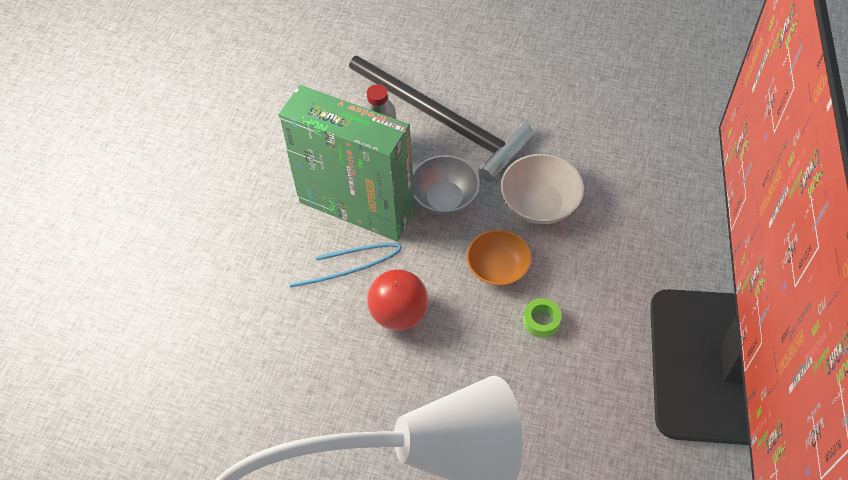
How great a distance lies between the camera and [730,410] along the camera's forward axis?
1.251 metres

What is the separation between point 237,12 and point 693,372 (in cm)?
97.7

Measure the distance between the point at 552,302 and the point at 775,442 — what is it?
40.1 centimetres

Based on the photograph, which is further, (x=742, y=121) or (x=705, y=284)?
(x=705, y=284)

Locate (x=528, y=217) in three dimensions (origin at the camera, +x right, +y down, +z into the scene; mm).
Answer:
(150, -32, 1385)

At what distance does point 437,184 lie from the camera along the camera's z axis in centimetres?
146.6

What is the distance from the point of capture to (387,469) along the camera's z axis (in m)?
1.230

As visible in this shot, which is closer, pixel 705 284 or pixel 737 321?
pixel 737 321

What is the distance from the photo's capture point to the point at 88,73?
161.4cm

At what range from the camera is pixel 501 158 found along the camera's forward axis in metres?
1.463

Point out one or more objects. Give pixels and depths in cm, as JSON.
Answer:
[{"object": "box", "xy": [349, 161], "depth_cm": 129.9}, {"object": "monitor", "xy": [771, 267], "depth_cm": 105.5}]

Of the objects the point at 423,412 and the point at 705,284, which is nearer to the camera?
the point at 423,412

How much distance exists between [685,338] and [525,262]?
24.2 centimetres

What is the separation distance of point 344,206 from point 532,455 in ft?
1.462

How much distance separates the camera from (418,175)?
1449mm

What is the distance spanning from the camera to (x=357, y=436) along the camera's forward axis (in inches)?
32.29

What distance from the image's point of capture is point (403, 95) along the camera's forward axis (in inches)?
60.80

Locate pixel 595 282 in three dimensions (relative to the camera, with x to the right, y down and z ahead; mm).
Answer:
(244, 60, 1371)
